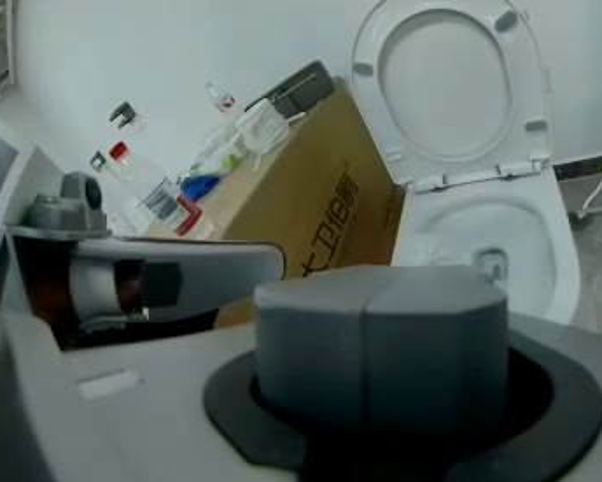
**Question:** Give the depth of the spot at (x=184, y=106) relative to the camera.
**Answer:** Estimated at 118.3 centimeters.

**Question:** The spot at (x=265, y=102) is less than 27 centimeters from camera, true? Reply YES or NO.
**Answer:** NO.

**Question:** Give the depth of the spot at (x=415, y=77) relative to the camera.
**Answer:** Roughly 38.2 centimeters.

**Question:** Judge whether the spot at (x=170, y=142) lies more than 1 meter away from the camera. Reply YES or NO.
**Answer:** YES.

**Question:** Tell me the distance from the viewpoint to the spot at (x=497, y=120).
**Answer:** About 34.6 centimeters from the camera.

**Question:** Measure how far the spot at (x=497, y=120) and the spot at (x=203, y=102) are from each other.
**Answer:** I get 116.1 centimeters.

